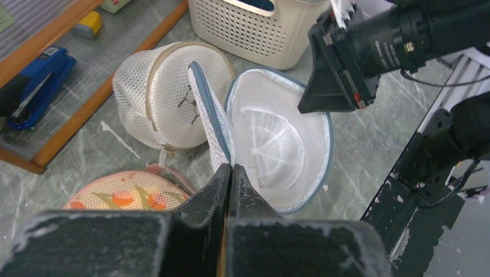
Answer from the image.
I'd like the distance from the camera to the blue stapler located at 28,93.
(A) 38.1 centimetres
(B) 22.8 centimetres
A

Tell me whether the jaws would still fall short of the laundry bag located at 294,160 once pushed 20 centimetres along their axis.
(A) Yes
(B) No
B

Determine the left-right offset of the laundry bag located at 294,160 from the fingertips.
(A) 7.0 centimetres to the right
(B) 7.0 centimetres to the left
A

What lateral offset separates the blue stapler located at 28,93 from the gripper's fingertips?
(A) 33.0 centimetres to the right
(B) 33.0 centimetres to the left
B

